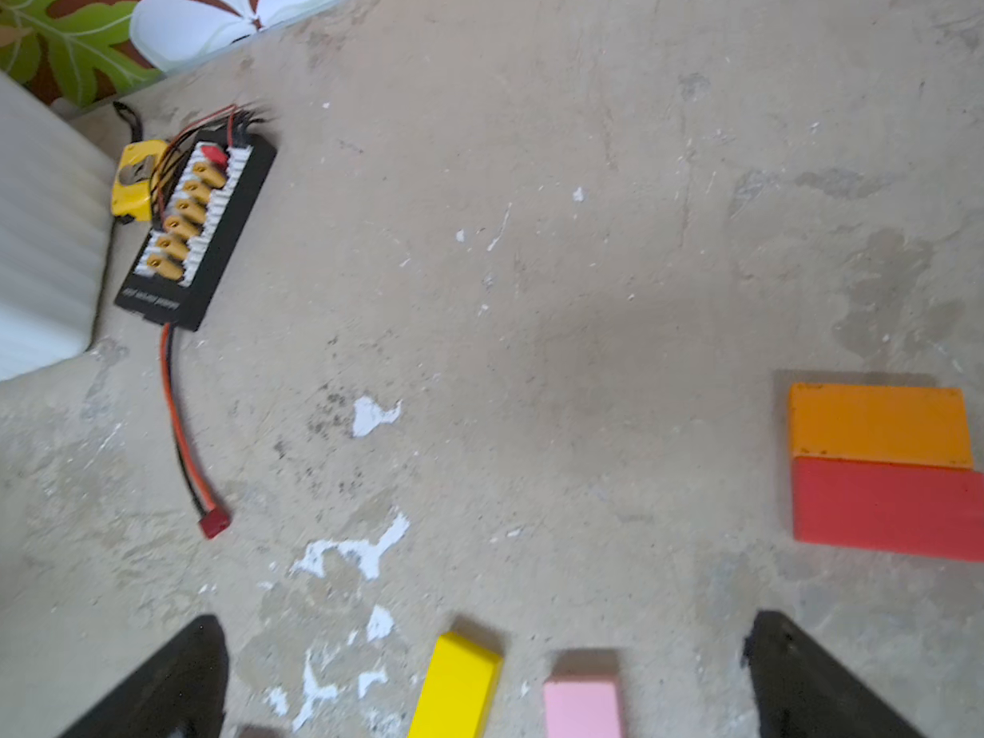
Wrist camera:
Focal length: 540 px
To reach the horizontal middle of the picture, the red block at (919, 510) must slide left.
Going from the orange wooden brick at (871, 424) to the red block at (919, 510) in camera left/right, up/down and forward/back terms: 0.3 inches to the right, 1.1 inches down and 0.5 inches back.
